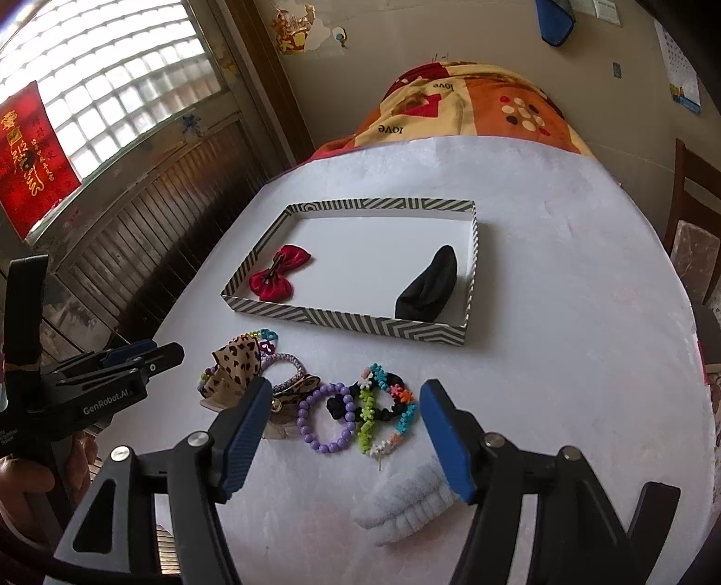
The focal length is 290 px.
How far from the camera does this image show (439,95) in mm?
571

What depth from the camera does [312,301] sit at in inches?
14.65

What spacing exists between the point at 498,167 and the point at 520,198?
0.073 meters

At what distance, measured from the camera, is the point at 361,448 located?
0.231 m

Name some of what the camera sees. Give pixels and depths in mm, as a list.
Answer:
- tabletop (565, 364): 233 mm

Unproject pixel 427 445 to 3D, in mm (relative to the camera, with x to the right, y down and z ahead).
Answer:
(62, 135, 223)

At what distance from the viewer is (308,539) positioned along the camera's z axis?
17.9 cm

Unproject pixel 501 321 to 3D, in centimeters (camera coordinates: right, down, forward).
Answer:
(15.8, 3.0, 28.8)

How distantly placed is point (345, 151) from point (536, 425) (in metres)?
0.583

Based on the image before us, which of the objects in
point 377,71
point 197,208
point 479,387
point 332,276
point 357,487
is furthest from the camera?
point 377,71

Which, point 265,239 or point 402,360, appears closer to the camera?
point 402,360

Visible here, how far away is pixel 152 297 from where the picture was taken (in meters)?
0.501

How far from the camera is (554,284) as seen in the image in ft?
0.980

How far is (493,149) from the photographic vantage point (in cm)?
44.0

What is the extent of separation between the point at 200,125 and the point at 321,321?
1.974ft

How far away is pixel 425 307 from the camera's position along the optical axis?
0.267 meters

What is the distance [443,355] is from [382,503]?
0.160 meters

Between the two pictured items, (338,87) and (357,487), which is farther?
(338,87)
